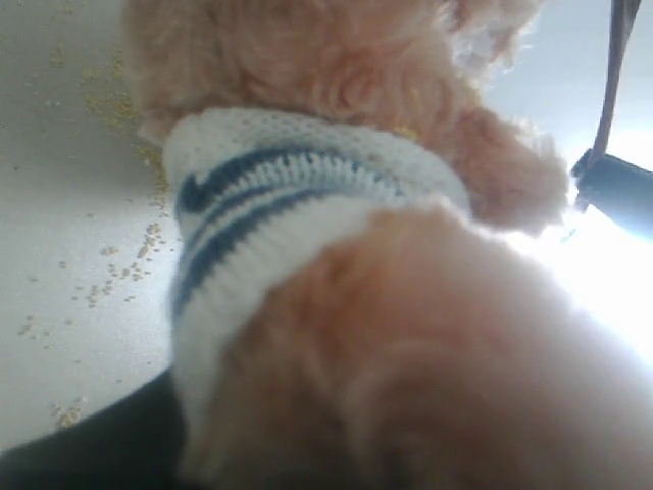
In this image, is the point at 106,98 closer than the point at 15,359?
No

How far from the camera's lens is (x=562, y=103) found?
34.50 inches

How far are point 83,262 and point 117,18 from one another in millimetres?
112

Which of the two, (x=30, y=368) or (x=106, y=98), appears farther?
(x=106, y=98)

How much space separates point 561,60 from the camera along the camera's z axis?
81.8 centimetres

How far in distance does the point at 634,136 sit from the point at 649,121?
37 millimetres

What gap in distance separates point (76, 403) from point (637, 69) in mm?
933

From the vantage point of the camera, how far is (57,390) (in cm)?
21.1

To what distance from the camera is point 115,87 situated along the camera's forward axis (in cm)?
23.5

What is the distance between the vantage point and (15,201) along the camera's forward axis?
18.8cm

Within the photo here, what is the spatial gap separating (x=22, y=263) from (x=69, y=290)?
0.027 meters

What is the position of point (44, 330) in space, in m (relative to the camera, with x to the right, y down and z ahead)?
(-0.112, 0.043, 0.203)

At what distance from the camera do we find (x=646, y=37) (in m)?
0.795

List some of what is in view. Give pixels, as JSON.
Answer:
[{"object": "bear", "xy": [338, 203]}]

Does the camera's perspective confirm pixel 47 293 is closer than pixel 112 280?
Yes

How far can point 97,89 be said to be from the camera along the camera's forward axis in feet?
0.734

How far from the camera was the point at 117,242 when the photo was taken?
0.790 ft

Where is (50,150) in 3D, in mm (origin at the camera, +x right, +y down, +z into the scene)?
(-109, -29, 201)
